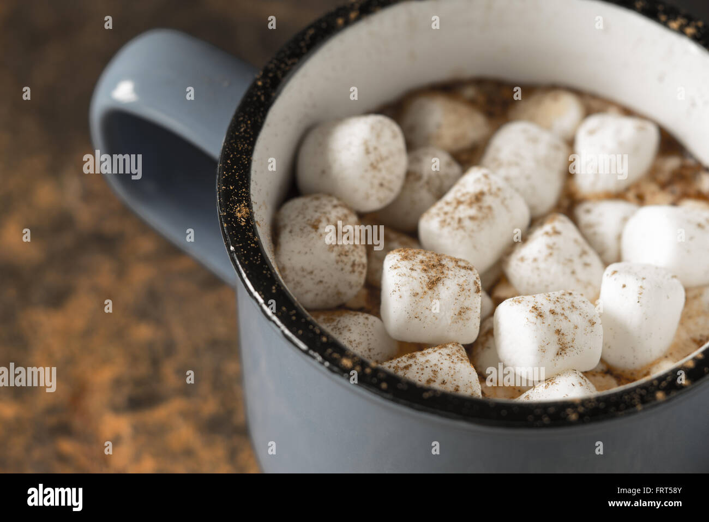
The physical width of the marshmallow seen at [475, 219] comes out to 16mm.
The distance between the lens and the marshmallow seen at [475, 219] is 171mm.
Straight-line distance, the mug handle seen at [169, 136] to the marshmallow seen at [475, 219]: 58mm.
